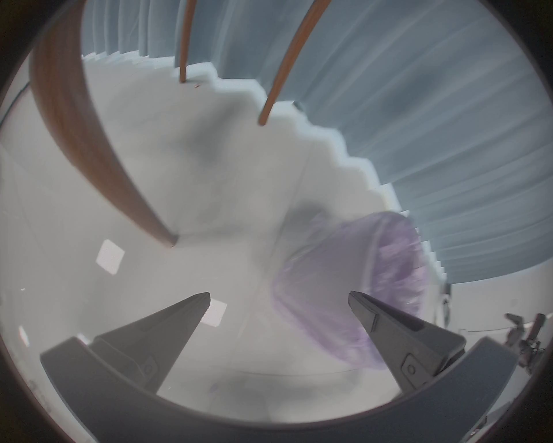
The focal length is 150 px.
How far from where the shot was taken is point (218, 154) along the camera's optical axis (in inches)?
14.14

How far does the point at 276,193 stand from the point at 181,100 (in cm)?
43.6

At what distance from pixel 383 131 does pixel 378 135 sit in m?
0.026

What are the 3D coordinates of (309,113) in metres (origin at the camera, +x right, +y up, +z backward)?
(0.124, 0.397, -0.464)

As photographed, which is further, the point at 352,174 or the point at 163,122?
the point at 352,174

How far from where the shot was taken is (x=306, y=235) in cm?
41.0

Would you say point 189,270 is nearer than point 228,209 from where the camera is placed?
Yes

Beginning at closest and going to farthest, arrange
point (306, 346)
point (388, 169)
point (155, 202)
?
1. point (155, 202)
2. point (306, 346)
3. point (388, 169)

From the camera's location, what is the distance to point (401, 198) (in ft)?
2.022

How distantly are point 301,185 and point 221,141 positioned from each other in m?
0.267

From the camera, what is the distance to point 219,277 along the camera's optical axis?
29.7 cm

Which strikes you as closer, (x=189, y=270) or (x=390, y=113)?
(x=189, y=270)

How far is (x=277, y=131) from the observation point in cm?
46.1

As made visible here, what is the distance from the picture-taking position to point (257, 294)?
0.321 m

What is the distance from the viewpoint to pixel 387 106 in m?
0.334

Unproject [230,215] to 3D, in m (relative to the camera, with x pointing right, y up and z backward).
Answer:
(-0.106, 0.017, -0.339)

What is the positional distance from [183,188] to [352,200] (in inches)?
21.86

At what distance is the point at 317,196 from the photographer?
0.461 meters

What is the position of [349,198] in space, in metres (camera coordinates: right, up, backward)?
(0.279, 0.090, -0.527)

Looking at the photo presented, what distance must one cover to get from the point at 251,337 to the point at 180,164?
1.452 feet

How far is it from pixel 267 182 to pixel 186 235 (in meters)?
0.243

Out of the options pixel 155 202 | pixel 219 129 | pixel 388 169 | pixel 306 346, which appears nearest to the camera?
pixel 155 202

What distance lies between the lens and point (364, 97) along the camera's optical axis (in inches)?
14.05
